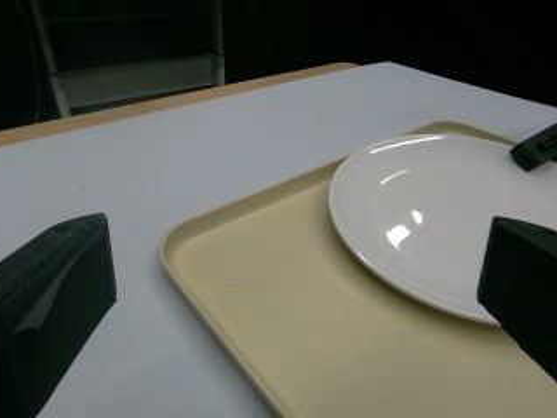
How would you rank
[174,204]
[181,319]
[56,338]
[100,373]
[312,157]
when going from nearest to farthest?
[56,338] < [100,373] < [181,319] < [174,204] < [312,157]

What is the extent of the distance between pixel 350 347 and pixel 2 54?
172.6cm

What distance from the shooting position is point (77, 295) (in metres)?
0.069

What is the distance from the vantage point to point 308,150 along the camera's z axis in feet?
1.332

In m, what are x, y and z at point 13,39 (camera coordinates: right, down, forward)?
(-1.012, -0.647, 1.378)

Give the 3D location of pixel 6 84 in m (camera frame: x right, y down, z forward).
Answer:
(-1.068, -0.488, 1.417)

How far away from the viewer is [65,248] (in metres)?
0.067

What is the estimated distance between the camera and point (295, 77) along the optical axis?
2.185 ft

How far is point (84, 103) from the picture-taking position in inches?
65.79

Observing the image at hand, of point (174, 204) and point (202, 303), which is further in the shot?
point (174, 204)

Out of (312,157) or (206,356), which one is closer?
(206,356)

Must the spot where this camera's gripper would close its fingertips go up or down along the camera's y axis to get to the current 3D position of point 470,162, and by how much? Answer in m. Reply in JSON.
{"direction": "up", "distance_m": 0.048}

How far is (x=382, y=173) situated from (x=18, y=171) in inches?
13.09

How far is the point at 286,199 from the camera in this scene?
0.321m

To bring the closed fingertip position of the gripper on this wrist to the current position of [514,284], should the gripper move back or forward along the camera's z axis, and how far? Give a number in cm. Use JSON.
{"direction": "back", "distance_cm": 3.0}

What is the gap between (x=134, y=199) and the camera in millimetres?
313

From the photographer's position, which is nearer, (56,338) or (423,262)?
(56,338)

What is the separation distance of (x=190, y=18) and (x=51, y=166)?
1.708 meters

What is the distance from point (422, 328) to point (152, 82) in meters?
1.878

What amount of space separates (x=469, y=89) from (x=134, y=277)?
1.913 ft

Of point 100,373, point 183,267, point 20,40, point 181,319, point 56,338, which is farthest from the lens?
point 20,40

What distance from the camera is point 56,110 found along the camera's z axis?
1.593 metres

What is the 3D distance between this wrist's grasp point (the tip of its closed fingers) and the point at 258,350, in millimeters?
112

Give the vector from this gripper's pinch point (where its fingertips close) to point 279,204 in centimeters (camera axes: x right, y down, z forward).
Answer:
(-0.4, -1.1, 20.1)

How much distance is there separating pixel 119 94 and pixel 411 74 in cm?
149.7

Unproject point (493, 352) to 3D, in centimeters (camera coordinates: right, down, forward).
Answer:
(11.7, 7.8, 21.1)

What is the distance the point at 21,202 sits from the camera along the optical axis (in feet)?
0.979
